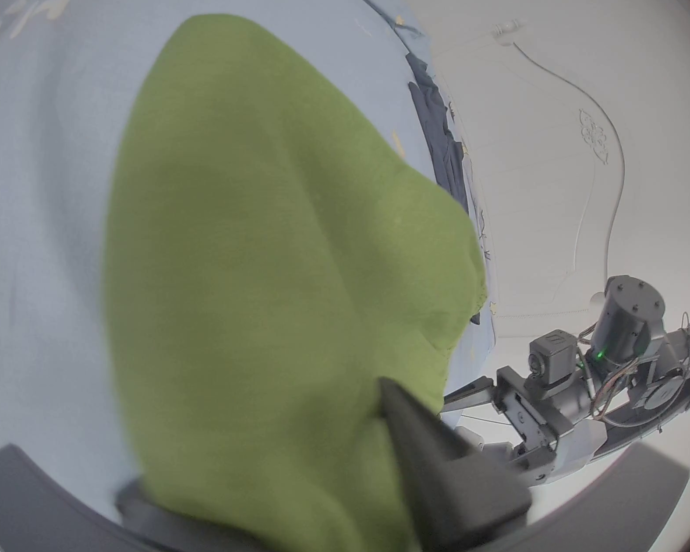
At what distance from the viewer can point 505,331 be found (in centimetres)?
74.0

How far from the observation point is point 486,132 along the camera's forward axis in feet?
2.49

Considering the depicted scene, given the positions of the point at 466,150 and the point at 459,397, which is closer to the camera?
the point at 459,397

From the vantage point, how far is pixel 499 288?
2.495 feet

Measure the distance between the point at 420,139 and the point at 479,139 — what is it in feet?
2.30

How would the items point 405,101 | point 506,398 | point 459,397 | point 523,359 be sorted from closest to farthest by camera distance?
point 506,398, point 459,397, point 405,101, point 523,359

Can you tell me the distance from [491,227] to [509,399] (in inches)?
31.29

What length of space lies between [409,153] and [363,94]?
0.355ft

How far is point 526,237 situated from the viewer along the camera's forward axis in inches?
27.47

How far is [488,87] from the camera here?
0.72 m

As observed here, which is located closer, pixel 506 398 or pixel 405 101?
pixel 506 398

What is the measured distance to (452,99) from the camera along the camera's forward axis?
837 mm

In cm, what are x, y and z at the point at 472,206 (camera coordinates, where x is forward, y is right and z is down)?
(75.5, 47.1, -25.1)

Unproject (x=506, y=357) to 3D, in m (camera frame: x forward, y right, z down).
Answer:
(0.726, 0.605, 0.302)

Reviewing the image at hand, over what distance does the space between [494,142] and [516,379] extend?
0.96 m

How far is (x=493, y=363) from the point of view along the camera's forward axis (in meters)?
0.73

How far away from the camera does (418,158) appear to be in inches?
12.06

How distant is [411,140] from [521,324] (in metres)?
0.78

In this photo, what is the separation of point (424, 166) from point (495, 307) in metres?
0.67

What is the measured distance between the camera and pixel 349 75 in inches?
7.24

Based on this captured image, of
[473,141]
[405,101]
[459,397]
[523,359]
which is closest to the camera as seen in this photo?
[459,397]

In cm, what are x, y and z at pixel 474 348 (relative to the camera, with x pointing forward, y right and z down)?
(48.0, 30.2, 16.7)

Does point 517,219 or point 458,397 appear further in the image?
point 517,219
